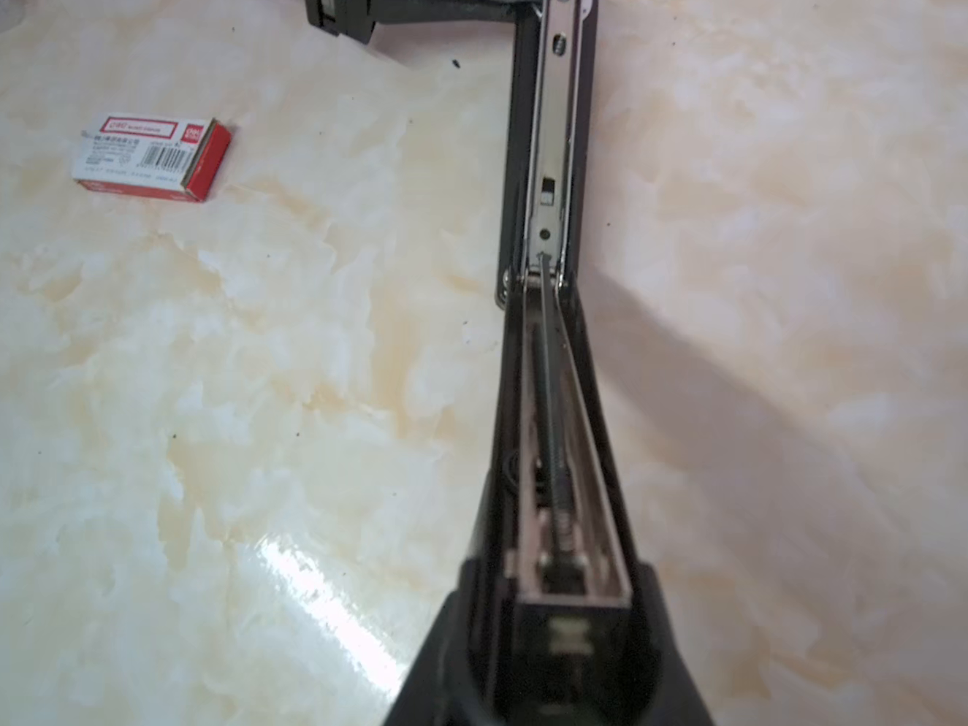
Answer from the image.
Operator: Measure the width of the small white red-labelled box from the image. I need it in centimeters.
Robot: 4.1 centimeters.
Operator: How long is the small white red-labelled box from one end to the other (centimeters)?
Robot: 7.3 centimeters.
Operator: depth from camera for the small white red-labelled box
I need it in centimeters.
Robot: 24.2 centimeters.
